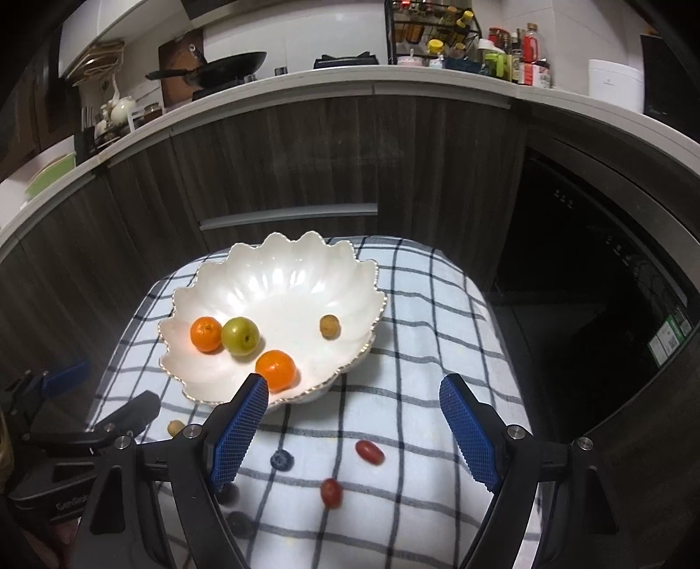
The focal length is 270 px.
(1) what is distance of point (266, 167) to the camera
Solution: Depth: 64.5 cm.
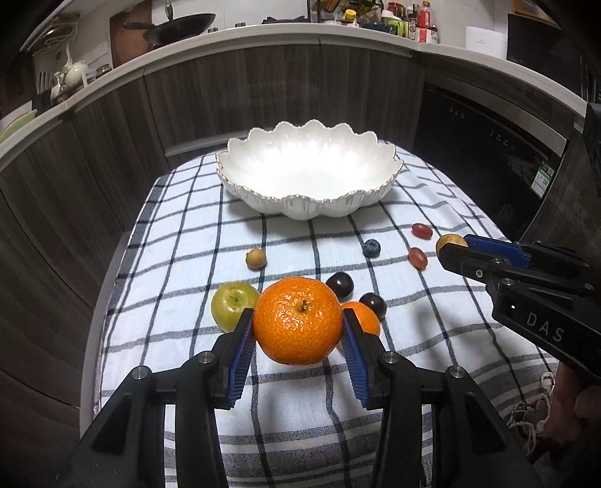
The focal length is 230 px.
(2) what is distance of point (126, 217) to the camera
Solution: Depth: 85.5 cm.
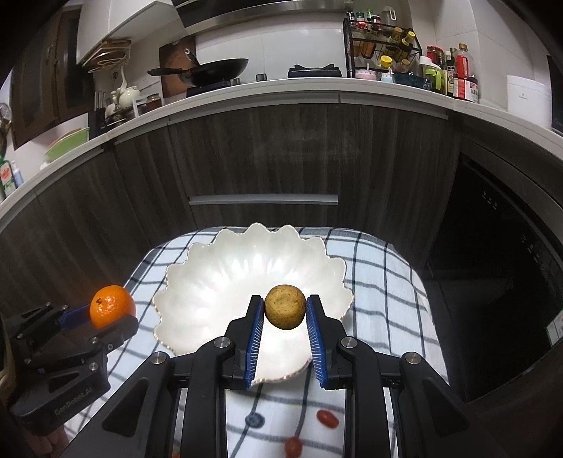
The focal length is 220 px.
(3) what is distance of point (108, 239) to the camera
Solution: Depth: 74.5 cm.
